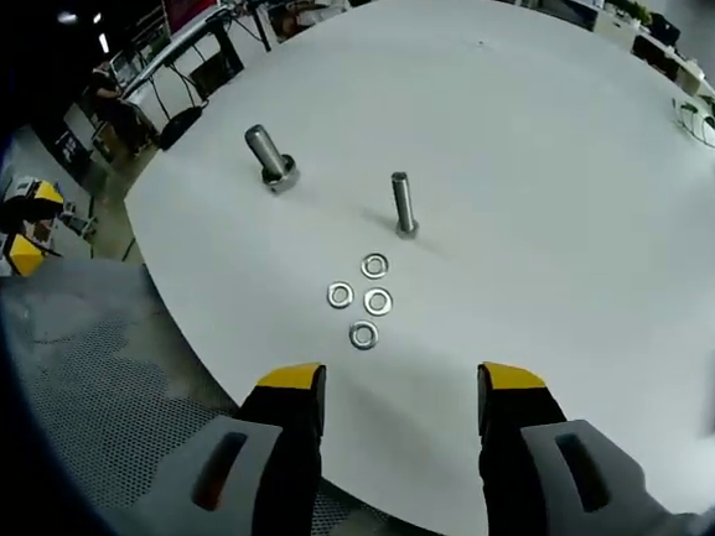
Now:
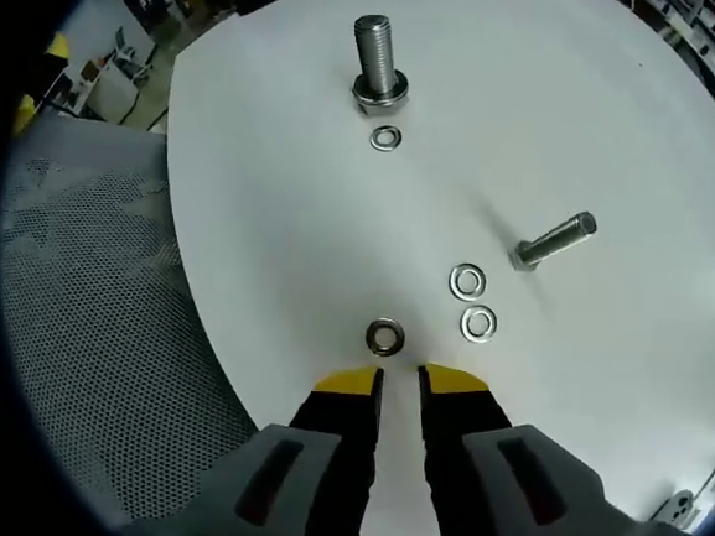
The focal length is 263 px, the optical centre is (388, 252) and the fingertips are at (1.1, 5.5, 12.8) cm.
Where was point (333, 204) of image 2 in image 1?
[273, 255]
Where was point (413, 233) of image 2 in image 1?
[327, 251]
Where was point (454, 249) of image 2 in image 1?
[357, 249]
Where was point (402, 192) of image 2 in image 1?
[312, 229]
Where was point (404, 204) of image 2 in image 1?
[316, 236]
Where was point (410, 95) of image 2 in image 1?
[299, 167]
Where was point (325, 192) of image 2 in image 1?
[265, 250]
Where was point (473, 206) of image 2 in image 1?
[360, 212]
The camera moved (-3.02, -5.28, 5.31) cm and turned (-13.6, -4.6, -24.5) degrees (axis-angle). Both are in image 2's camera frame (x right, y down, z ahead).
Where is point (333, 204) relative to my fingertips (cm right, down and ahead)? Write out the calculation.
Same point in image 1: (273, 255)
Lens distortion: small
Corrected for the turn = (273, 255) rotated by (13.6, 4.6, 24.5) degrees = (315, 149)
Shift in y = 149 - 204 = -55 px
Pixels from centre = 149 - 252 = -103 px
Depth = (focal length × move down - pixels from centre × move ahead) / shift = (263 × (-5.28) - (-103) × 5.31) / (-55) = (-1388.64 - (-546.93)) / (-55) = -841.71 / (-55) = 15.3 cm
Right of the camera = (x - centre x) × depth / focal length = (333 - 388) × 15.3 / 263 = -3.2 cm
Down from the camera = (y - centre y) × depth / focal length = (204 - 252) × 15.3 / 263 = -2.8 cm
Offset = (right, down, depth) - fingertips = (-3.2, -2.8, 15.3) - (1.1, 5.5, 12.8) = (-4.3, -8.3, 2.5) cm
Is that point where the fingertips would close? no
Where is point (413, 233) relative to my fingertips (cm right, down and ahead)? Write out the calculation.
Same point in image 1: (327, 251)
Lens distortion: small
Corrected for the turn = (327, 251) rotated by (13.6, 4.6, 24.5) degrees = (366, 168)
Shift in y = 168 - 233 = -65 px
Pixels from centre = 168 - 252 = -84 px
Depth = (focal length × move down - pixels from centre × move ahead) / shift = (263 × (-5.28) - (-84) × 5.31) / (-65) = (-1388.64 - (-446.04)) / (-65) = -942.6 / (-65) = 14.5 cm
Right of the camera = (x - centre x) × depth / focal length = (413 - 388) × 14.5 / 263 = 1.4 cm
Down from the camera = (y - centre y) × depth / focal length = (233 - 252) × 14.5 / 263 = -1.0 cm
Offset = (right, down, depth) - fingertips = (1.4, -1.0, 14.5) - (1.1, 5.5, 12.8) = (0.3, -6.5, 1.7) cm
Is that point where the fingertips would close? no
